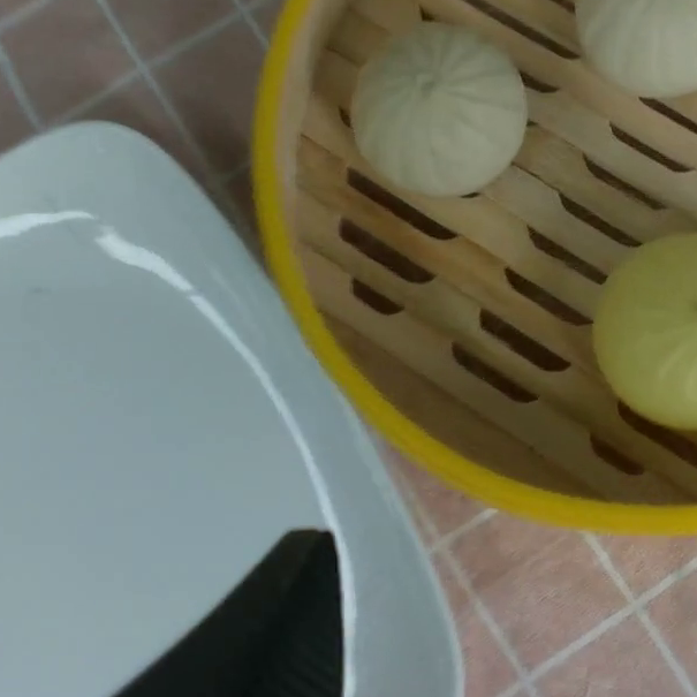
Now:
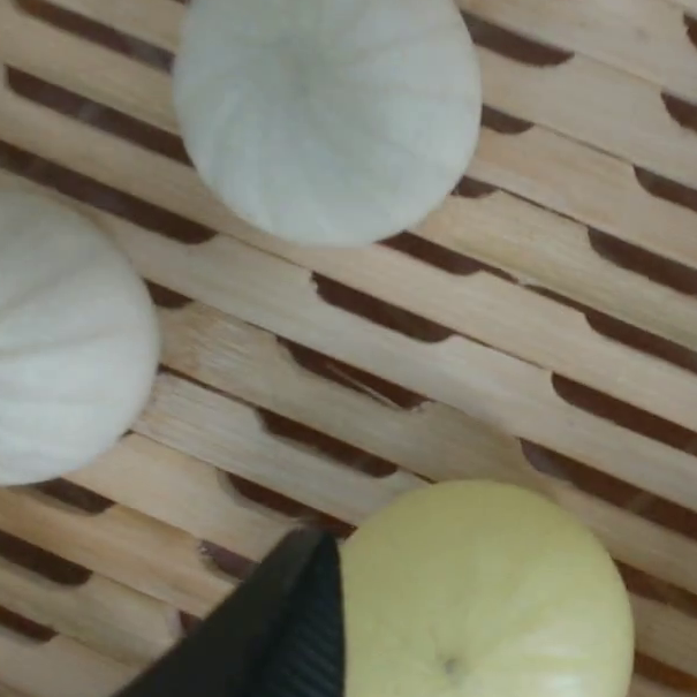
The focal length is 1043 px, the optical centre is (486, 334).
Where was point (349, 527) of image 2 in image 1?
[603, 273]
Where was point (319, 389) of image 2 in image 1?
[603, 190]
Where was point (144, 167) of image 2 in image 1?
[519, 45]
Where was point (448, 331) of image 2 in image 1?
[690, 167]
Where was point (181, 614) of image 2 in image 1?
[483, 310]
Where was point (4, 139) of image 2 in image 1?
[437, 15]
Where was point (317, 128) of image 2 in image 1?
[664, 12]
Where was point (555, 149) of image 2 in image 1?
out of view
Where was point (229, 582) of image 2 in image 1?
[525, 295]
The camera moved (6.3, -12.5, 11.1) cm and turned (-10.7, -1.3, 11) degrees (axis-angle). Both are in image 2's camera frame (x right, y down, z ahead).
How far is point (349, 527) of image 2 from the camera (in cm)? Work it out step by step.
Same point in image 1: (603, 273)
Lens distortion: small
Corrected for the turn = (603, 273) rotated by (10.7, 1.3, -11) degrees = (598, 49)
Disparity in y = 49 - 527 = -478 px
Pixels from centre = 49 - 334 = -285 px
Depth = (focal length · move down - pixels from centre · move ahead) / disparity = (1043 · (-12.5) - (-285) · 11.1) / (-478) = (-13037.5 - (-3163.5)) / (-478) = -9874 / (-478) = 20.7 cm
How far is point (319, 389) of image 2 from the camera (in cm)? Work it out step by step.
Same point in image 1: (603, 190)
Lens distortion: small
Corrected for the turn = (603, 190) rotated by (10.7, 1.3, -11) degrees = (583, -39)
Disparity in y = -39 - 389 = -428 px
Pixels from centre = -39 - 334 = -373 px
Depth = (focal length · move down - pixels from centre · move ahead) / disparity = (1043 · (-12.5) - (-373) · 11.1) / (-428) = (-13037.5 - (-4140.3)) / (-428) = -8897.2 / (-428) = 20.8 cm
